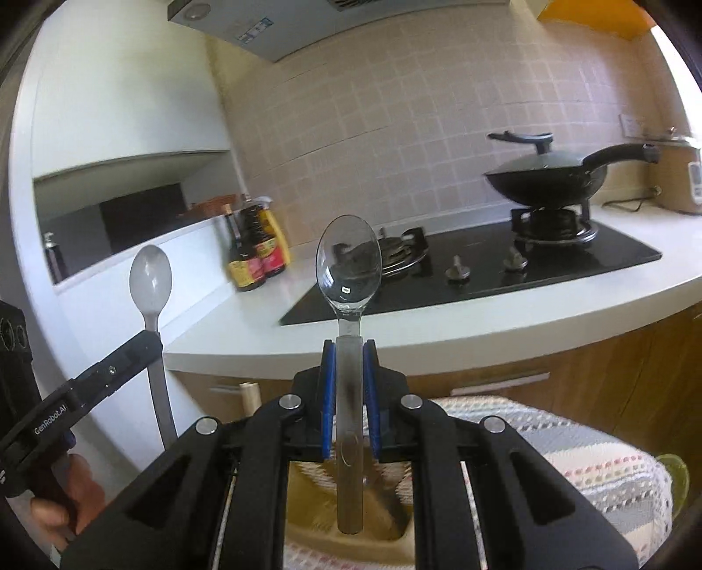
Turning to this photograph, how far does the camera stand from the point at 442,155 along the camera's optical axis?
2.376 feet

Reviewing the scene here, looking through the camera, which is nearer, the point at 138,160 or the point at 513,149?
the point at 138,160

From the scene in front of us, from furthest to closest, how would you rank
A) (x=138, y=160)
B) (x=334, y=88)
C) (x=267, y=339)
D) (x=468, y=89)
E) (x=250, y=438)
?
(x=334, y=88), (x=468, y=89), (x=138, y=160), (x=267, y=339), (x=250, y=438)

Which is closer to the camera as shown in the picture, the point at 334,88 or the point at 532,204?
the point at 532,204

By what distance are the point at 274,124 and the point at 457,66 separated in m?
0.658

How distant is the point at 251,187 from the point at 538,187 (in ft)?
3.061

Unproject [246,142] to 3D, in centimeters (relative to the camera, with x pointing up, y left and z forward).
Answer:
(54.3, 39.3, 86.9)

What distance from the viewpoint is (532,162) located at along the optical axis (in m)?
0.401

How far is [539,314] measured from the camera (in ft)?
0.876

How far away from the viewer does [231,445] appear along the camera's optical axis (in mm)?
61

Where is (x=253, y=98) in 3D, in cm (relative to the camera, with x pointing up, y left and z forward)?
(70.1, 35.9, 78.6)

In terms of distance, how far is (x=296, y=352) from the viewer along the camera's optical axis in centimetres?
36.9

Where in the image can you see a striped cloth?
(571, 452)

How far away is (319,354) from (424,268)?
10.69 inches

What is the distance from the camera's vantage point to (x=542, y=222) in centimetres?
46.7

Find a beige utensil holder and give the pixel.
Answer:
[307,526]

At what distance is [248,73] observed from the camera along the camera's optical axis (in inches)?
29.24

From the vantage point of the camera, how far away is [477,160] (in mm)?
697

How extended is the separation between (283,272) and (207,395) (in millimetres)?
479
